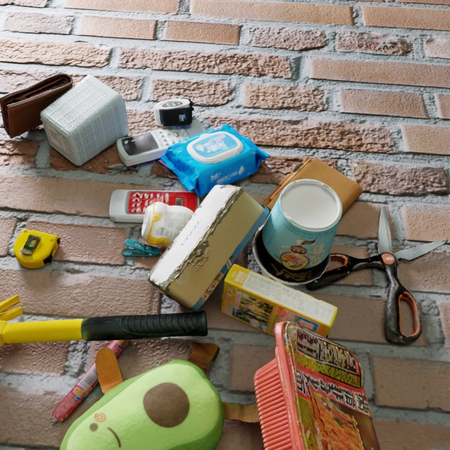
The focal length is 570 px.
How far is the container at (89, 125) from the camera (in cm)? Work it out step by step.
Edges: (52, 147), (120, 94)
Actual span ≈ 13.9 cm
Apparent span = √((120 - 52)² + (147 - 94)²) = 86 px
Distance = focal length × actual span / apparent span = 570 × 13.9 / 86 = 92.1 cm
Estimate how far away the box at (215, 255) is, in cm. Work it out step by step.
Edges: (246, 192), (169, 296)
Actual span ≈ 17.1 cm
Apparent span = √((246 - 169)² + (296 - 192)²) = 129 px
Distance = focal length × actual span / apparent span = 570 × 17.1 / 129 = 75.6 cm
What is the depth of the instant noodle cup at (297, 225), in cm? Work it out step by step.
Edges: (325, 183), (275, 280)
Actual span ≈ 14.4 cm
Apparent span = √((325 - 275)² + (280 - 183)²) = 109 px
Distance = focal length × actual span / apparent span = 570 × 14.4 / 109 = 75.3 cm
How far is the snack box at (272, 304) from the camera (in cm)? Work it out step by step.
Edges: (223, 287), (329, 331)
Actual span ≈ 14.6 cm
Apparent span = √((329 - 223)² + (331 - 287)²) = 115 px
Distance = focal length × actual span / apparent span = 570 × 14.6 / 115 = 72.4 cm
